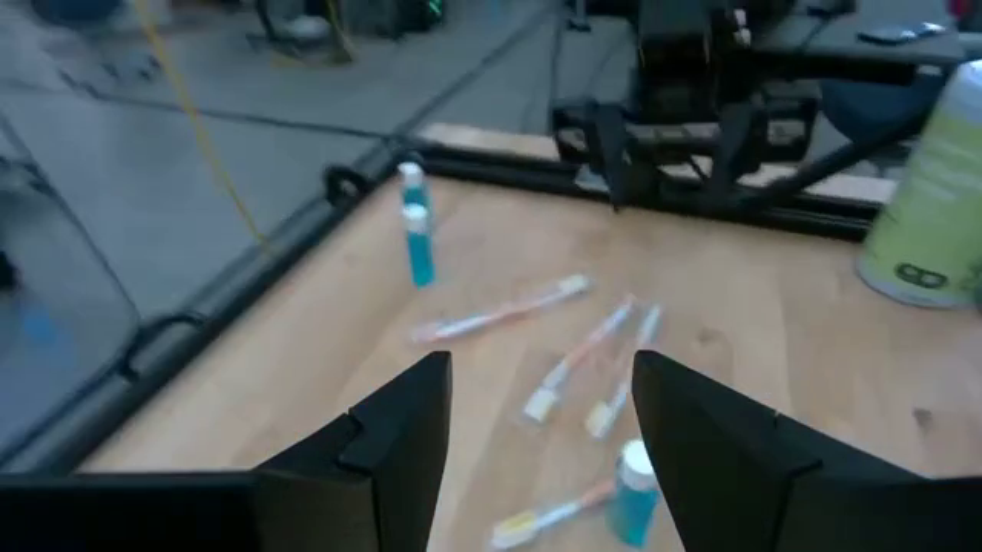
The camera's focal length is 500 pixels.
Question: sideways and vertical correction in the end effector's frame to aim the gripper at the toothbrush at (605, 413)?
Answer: Move 83 mm right and 195 mm down.

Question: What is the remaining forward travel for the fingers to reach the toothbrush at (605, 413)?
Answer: Approx. 263 mm.

